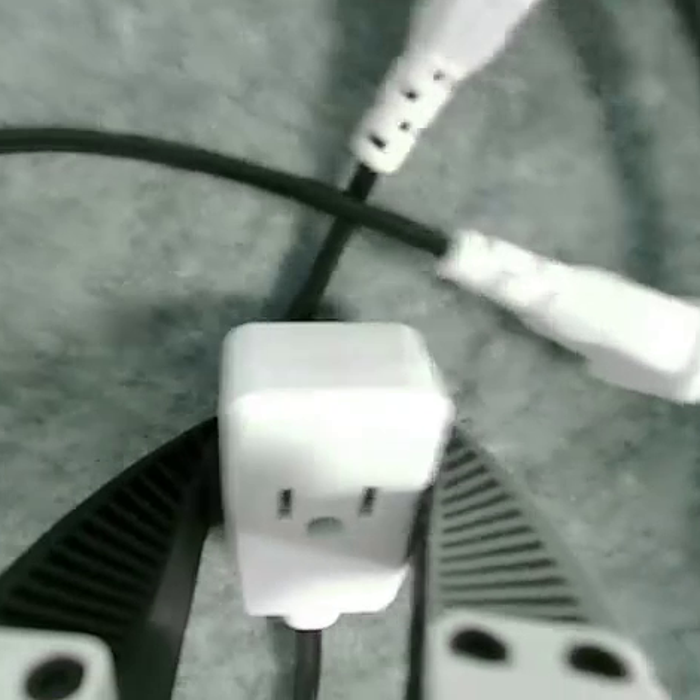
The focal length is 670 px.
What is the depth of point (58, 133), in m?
0.092
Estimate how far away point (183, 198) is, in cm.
9.8
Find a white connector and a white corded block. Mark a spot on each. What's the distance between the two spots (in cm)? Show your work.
White connector: pixel (645, 341), depth ≈ 9.1 cm
White corded block: pixel (337, 408), depth ≈ 8.7 cm
Difference in the image plane ≈ 4.3 cm
Depth difference = 9.1 - 8.7 = 0.4 cm
Straight-line distance = √(difference in the image plane² + depth difference²) = √(4.3² + 0.4²) = 4.3 cm
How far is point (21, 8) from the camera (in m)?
0.089
